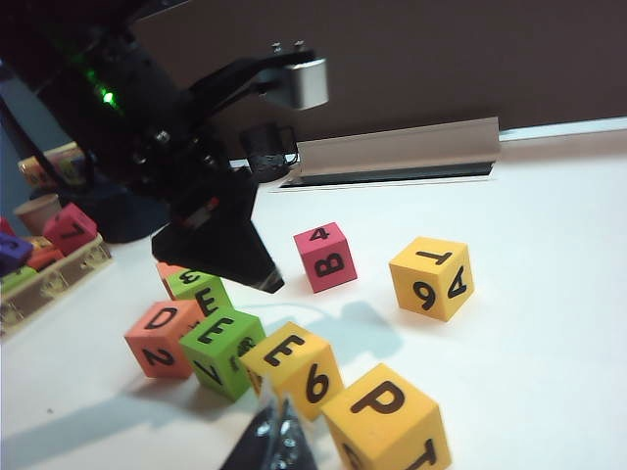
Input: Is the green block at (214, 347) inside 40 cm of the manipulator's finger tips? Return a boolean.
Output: true
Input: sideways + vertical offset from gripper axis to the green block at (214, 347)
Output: left 7.9 cm, down 18.2 cm
